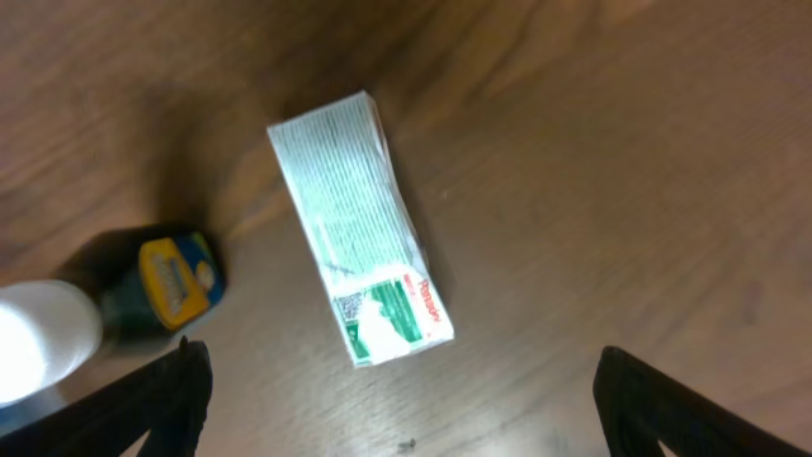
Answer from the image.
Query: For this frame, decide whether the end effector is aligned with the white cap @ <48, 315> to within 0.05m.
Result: No.
